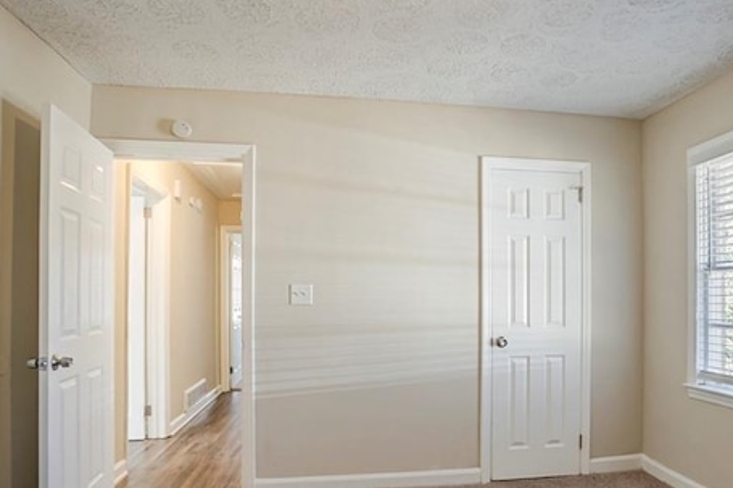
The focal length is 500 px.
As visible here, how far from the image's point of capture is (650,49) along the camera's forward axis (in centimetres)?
242

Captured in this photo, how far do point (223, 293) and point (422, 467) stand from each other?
4027 mm

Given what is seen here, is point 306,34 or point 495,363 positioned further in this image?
point 495,363

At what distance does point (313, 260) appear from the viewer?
3120mm

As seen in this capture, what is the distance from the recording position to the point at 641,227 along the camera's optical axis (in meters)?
3.32

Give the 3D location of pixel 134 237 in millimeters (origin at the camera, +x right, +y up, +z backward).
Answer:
(-1861, 36, -4305)

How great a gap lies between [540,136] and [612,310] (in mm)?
1269

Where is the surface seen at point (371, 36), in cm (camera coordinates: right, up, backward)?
(3, 96, -244)

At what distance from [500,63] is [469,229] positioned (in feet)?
3.31

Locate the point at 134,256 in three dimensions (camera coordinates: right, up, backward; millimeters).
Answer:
(-1854, -120, -4277)

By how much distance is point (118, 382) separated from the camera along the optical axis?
331 centimetres

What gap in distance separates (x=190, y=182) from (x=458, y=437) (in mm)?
3645

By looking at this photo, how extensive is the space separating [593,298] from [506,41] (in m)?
1.79

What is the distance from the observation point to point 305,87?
3.09m

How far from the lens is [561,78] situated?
279cm

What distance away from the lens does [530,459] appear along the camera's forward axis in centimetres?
311

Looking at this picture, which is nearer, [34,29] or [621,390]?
[34,29]

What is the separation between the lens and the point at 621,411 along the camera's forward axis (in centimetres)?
322

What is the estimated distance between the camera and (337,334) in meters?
3.10

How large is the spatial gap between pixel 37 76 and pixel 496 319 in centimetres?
275

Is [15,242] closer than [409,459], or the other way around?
[15,242]
